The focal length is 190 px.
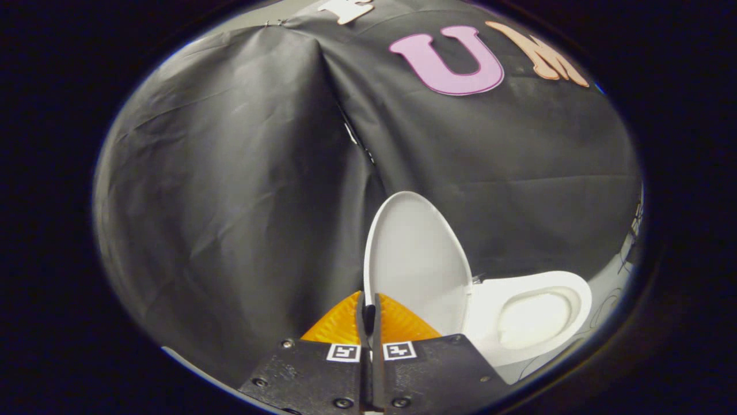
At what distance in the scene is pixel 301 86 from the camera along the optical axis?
0.340 m

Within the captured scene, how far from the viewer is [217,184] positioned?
0.240 metres

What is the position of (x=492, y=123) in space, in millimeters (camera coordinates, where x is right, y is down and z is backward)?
(290, -247, -331)

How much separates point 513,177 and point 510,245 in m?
0.238

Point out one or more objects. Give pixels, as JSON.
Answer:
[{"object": "toilet lid", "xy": [411, 259]}]

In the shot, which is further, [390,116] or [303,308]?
[390,116]

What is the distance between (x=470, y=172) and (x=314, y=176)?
1.244ft

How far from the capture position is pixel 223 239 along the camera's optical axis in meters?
0.236

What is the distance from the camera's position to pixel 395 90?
1.348 feet

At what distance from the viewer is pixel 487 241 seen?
479 millimetres

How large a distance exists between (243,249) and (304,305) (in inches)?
6.53

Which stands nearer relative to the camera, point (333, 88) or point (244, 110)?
point (244, 110)

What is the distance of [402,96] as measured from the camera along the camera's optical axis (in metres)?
0.410

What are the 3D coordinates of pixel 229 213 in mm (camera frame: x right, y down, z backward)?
(-251, 4, -249)

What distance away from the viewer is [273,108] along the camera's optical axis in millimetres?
299

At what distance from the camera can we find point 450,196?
0.481 metres

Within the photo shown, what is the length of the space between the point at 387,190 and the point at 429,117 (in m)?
0.258
